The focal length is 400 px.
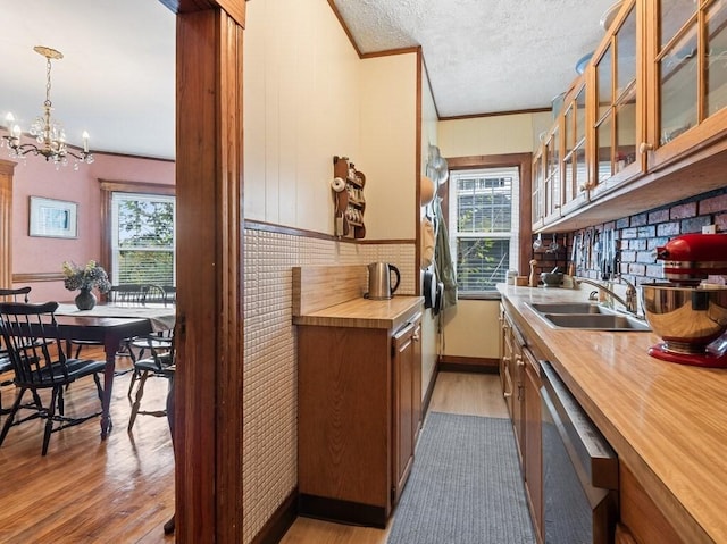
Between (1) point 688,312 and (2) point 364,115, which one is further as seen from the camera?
(2) point 364,115

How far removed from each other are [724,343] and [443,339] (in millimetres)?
3170

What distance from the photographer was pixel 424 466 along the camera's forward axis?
7.34 ft

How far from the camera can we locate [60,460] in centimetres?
228

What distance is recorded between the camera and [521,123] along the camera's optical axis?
3965 mm

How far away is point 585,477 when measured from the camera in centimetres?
75

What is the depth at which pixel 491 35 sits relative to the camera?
2.69 meters

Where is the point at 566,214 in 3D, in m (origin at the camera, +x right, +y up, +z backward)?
(1.25, 0.36, -2.49)

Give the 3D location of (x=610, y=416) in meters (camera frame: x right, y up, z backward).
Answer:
(0.44, -0.26, -0.72)

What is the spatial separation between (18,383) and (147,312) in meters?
0.90

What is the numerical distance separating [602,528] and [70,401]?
3784mm

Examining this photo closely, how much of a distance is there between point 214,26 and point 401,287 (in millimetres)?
1908

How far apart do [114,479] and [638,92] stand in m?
2.89

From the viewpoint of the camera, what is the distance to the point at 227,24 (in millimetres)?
1291

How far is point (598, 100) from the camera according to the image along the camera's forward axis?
194cm

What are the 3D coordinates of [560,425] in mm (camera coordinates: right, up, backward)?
(465, -361, -949)

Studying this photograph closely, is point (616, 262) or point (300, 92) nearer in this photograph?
point (300, 92)

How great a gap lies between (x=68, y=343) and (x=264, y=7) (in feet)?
11.4

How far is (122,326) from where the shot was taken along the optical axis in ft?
9.03

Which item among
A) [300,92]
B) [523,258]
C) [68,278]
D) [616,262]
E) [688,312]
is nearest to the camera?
[688,312]

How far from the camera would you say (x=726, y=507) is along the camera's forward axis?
457 millimetres

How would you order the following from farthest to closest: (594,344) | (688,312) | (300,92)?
(300,92)
(594,344)
(688,312)
